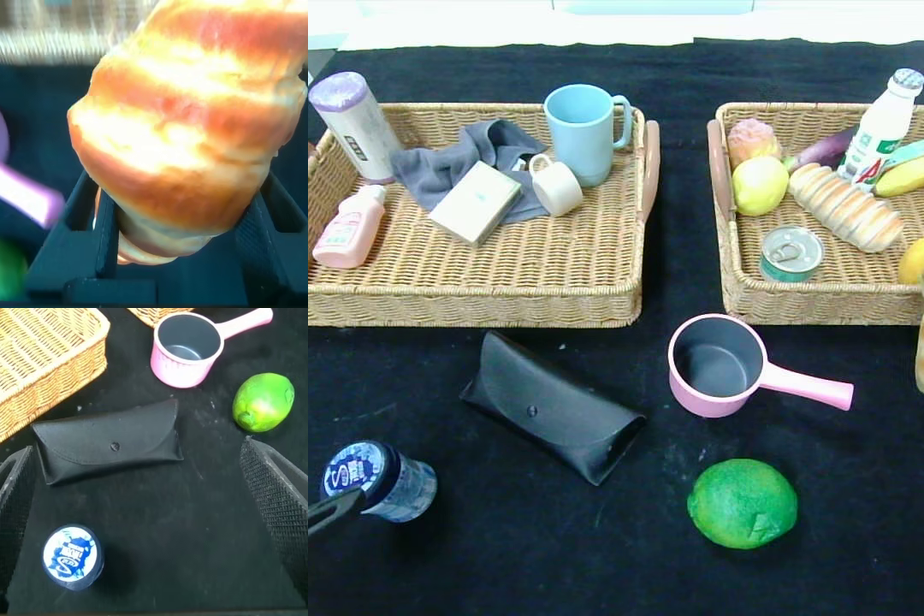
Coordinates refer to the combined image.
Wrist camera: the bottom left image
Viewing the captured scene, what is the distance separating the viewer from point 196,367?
0.35 meters

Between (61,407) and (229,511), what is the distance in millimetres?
241

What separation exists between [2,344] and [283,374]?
40.5cm

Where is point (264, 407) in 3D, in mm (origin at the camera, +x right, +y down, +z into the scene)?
(124, -62, 332)

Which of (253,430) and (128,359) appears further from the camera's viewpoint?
(128,359)

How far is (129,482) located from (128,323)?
0.26 m

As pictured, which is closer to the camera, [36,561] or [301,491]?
[301,491]

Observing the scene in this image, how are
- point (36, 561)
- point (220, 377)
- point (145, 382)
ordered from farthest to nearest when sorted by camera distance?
1. point (220, 377)
2. point (145, 382)
3. point (36, 561)

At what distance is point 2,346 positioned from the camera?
35.7 cm

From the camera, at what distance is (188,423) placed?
0.37m

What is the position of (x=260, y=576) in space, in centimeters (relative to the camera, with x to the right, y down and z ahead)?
(10.9, 11.9, 30.4)

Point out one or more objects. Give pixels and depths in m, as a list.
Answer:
- bottle [72, 557]: 0.205 m

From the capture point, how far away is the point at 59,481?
0.30m

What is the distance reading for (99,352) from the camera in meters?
0.34

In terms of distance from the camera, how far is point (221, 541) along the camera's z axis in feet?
1.02

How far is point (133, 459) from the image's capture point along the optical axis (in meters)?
0.31

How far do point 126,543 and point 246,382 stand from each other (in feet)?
0.78

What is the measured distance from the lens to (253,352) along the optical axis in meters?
0.44
